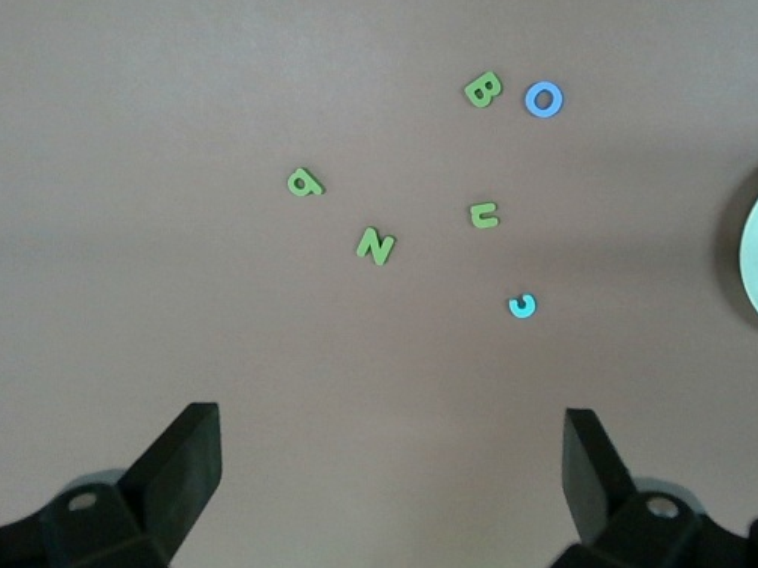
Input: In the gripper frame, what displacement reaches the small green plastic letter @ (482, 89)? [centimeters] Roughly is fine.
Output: Right by 6 cm; up by 15 cm; forward by 40 cm.
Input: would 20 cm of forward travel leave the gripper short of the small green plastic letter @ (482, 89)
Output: Yep.
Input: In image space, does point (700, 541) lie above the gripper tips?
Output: Nope.
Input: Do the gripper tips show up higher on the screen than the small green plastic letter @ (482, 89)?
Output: Nope.
